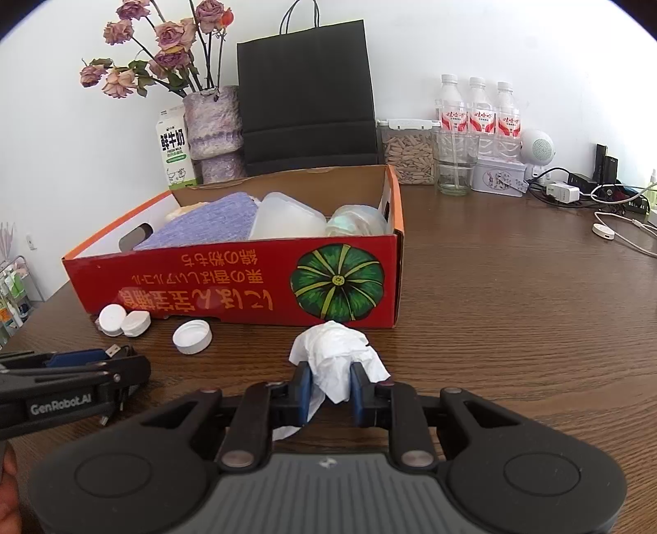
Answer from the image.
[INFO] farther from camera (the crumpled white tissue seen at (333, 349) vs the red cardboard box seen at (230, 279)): the red cardboard box
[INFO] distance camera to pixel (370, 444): 14.0 cm
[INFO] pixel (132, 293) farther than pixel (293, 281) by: 3.4 cm
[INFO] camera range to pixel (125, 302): 23.7 cm
